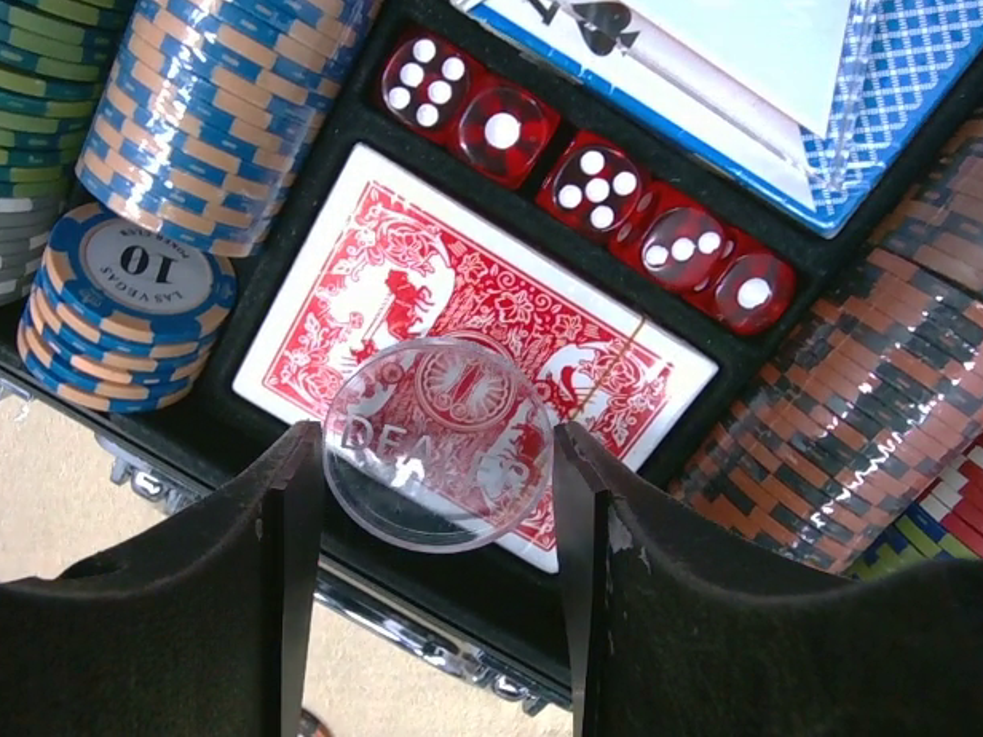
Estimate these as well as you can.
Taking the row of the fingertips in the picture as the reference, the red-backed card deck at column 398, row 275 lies above it.
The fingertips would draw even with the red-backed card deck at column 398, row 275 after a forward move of 2.7 centimetres.
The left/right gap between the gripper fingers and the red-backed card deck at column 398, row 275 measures 0.9 centimetres to the left.
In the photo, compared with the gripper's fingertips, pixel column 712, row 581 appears lower.
